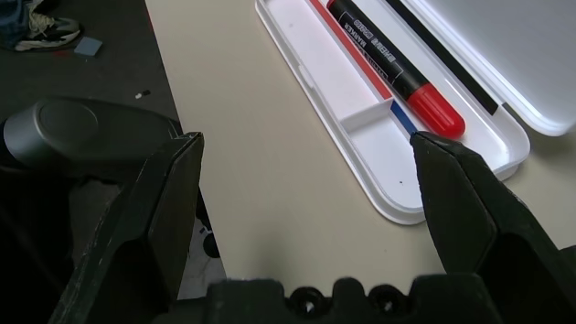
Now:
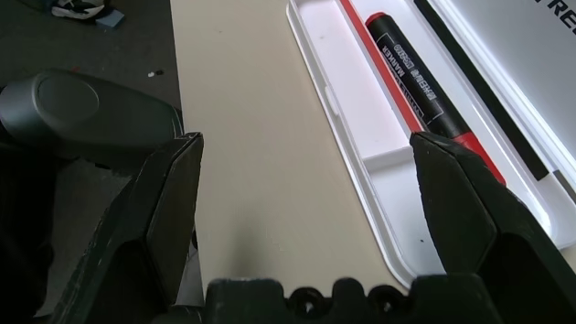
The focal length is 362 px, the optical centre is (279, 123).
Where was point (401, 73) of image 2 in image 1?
[363, 44]
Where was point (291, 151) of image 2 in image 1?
[277, 125]
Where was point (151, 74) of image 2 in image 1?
[138, 96]
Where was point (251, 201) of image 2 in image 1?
[250, 172]
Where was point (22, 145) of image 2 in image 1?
[32, 171]
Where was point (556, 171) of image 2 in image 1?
[504, 104]
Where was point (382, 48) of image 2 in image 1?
[344, 25]
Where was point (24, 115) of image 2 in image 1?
[29, 142]
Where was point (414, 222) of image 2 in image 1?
[392, 166]
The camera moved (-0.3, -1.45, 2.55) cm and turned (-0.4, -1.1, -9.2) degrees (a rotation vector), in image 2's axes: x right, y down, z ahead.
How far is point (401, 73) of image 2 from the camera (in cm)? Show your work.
Same point in image 1: (363, 44)
Lens distortion: small
With the camera's turn undone = (363, 44) rotated by (0.4, 1.1, 9.2) degrees = (382, 56)
Disparity in x = 382 - 401 = -19 px
Pixels from centre = 382 - 279 = 103 px
Depth = (focal length * move right - pixels from centre * move ahead) / disparity = (362 * (-0.3) - 103 * 2.55) / (-19) = (-108.6 - 262.65) / (-19) = -371.25 / (-19) = 19.5 cm
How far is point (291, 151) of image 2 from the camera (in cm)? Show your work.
Same point in image 1: (277, 125)
Lens distortion: small
With the camera's turn undone = (277, 125) rotated by (0.4, 1.1, 9.2) degrees = (284, 123)
Disparity in y = 123 - 151 = -28 px
Pixels from centre = 123 - 123 = 0 px
Depth = (focal length * move down - pixels from centre * move ahead) / disparity = (362 * (-1.45) - 0 * 2.55) / (-28) = (-524.9 - 0) / (-28) = -524.9 / (-28) = 18.7 cm
